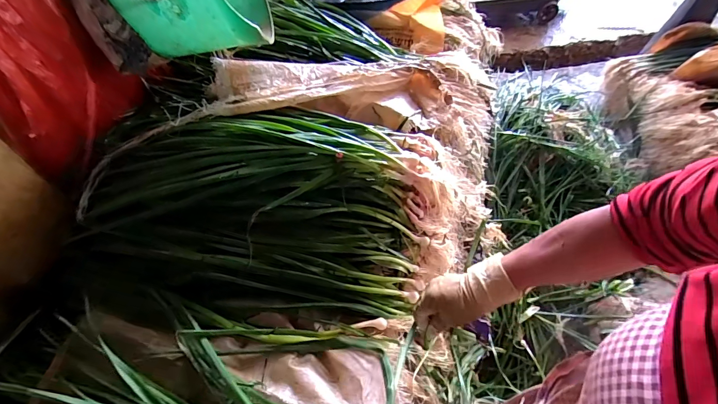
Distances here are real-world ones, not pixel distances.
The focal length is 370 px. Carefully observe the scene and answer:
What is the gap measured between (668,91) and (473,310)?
1.53 m

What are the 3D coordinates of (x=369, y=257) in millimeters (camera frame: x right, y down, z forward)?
(16, 87, 572)

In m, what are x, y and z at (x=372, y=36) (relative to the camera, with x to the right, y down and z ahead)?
(0.030, -0.374, 0.830)

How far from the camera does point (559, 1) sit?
2242mm

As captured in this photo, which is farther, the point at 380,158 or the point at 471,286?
the point at 380,158

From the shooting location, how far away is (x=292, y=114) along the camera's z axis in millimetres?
632

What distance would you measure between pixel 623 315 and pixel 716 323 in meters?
0.94

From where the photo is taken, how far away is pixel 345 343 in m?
0.49

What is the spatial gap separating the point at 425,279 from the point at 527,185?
0.85m

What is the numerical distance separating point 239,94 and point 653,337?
2.138ft

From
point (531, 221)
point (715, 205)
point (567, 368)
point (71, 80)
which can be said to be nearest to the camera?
point (715, 205)

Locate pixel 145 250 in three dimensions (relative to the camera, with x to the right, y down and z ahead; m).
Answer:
(-0.328, 0.074, 0.563)

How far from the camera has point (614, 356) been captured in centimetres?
27.1

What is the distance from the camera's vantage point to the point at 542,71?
2.01m

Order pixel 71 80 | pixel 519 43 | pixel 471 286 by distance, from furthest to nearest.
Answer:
pixel 519 43 → pixel 71 80 → pixel 471 286

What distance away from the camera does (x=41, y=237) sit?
0.64m

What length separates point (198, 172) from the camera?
0.57 meters

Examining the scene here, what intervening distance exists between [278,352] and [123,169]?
395mm

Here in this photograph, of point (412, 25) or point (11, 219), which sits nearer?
point (11, 219)

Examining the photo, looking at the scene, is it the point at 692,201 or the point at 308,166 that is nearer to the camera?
the point at 692,201

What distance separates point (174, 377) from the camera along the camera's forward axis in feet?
1.51

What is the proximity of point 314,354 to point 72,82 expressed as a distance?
552 mm

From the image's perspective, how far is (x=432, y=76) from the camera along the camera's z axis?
2.344ft
